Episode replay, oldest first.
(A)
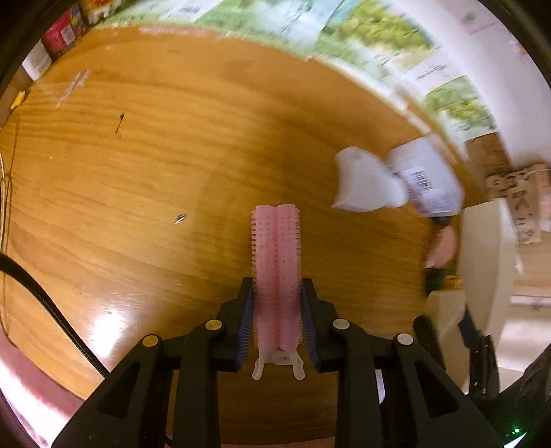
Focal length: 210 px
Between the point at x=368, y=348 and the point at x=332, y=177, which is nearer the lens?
The point at x=368, y=348.
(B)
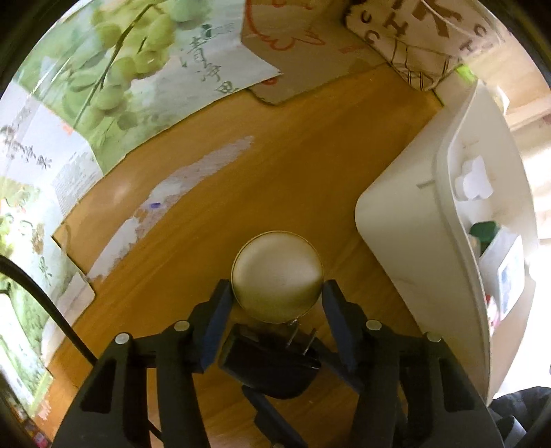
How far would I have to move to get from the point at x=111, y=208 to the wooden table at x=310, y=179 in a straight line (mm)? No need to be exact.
137 mm.
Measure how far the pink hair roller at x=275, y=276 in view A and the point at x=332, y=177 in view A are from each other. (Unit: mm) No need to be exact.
108 mm.
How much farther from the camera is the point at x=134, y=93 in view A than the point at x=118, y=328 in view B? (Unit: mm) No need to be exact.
23 mm.
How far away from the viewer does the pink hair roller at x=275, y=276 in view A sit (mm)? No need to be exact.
111 mm.
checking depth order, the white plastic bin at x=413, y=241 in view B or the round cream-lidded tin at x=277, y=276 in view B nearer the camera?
The white plastic bin.
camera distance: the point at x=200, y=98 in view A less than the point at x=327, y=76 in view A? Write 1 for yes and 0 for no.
1
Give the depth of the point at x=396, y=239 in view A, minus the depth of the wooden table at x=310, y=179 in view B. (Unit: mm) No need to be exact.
60 mm.
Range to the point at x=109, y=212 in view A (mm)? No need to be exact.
121 mm.
